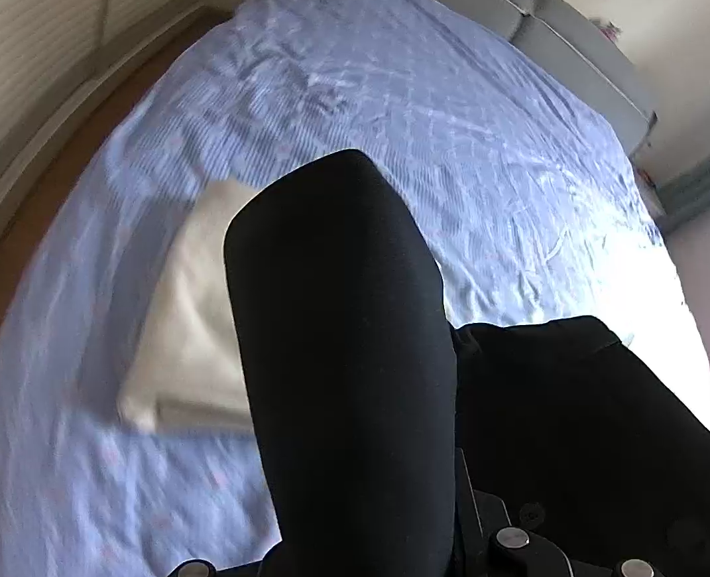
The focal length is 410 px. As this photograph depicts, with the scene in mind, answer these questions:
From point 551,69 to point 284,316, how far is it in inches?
71.78

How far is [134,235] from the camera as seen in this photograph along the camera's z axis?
387 mm

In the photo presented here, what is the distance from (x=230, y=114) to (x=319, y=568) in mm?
600

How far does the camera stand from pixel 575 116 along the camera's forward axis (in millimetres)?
1296

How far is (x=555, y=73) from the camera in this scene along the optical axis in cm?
141.3

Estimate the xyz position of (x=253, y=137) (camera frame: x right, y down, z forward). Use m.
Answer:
(-0.143, -0.211, 0.531)

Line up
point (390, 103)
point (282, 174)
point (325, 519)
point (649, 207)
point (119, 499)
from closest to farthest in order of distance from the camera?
point (325, 519) < point (119, 499) < point (282, 174) < point (390, 103) < point (649, 207)

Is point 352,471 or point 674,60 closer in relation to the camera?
point 352,471

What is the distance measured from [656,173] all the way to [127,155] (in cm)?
279.1

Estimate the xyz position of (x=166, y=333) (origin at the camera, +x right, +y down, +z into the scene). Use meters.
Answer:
(-0.155, 0.031, 0.309)

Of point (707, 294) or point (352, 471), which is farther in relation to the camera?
point (707, 294)

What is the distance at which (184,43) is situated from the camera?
4.732ft

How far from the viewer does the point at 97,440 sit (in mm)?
278

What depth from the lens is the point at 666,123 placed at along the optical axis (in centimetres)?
177.0

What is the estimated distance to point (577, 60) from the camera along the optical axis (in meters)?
1.395

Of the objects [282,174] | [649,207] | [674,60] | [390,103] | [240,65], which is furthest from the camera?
[649,207]

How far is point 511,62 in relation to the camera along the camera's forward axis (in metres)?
1.226

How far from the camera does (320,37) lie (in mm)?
799

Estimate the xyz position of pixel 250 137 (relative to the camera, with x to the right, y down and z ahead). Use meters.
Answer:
(-0.148, -0.211, 0.530)

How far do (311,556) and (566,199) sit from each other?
1.028 m

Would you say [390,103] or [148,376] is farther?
[390,103]

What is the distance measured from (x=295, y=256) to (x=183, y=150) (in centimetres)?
48.5
